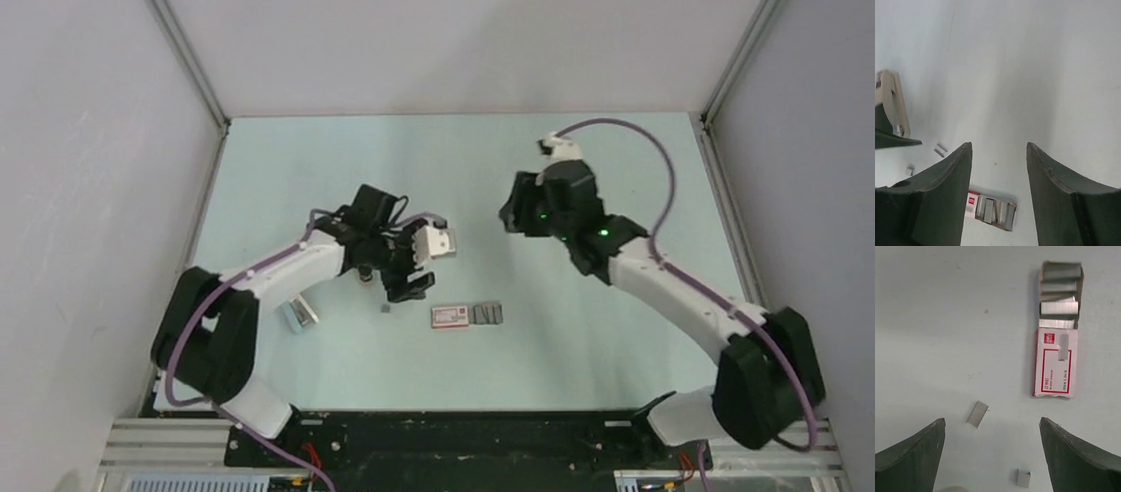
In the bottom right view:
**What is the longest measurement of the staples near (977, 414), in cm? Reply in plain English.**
That's around 3 centimeters.

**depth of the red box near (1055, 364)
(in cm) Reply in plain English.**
I'd say 19 centimeters.

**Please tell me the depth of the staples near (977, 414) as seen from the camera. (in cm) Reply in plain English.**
Its depth is about 22 centimeters.

